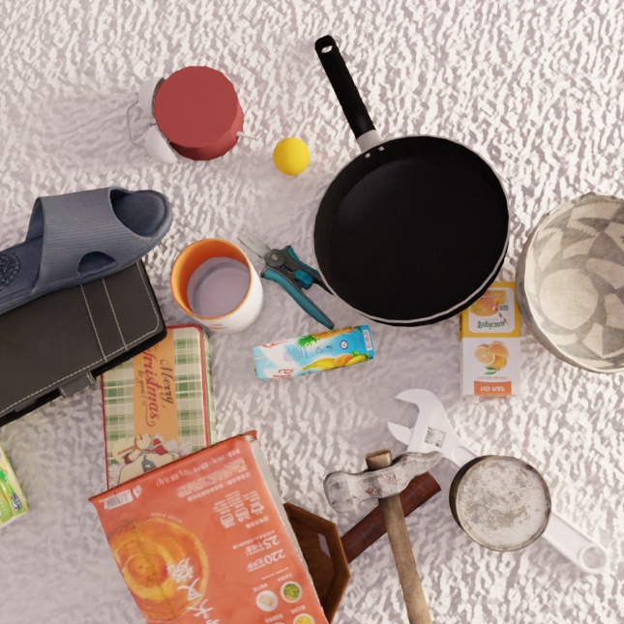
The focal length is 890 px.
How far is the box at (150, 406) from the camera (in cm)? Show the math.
Edges: (198, 326), (109, 486)
Actual span ≈ 19.2 cm
Span in pixels = √((198 − 109)² + (486 − 326)²) = 183 px
Depth = focal length × actual span ÷ span in pixels = 890 × 19.2 ÷ 183 = 93.4 cm
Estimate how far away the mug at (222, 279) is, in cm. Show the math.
Edges: (216, 237), (216, 331)
Actual span ≈ 9.6 cm
Span in pixels = 331 − 237 = 94 px
Depth = focal length × actual span ÷ span in pixels = 890 × 9.6 ÷ 94 = 90.9 cm
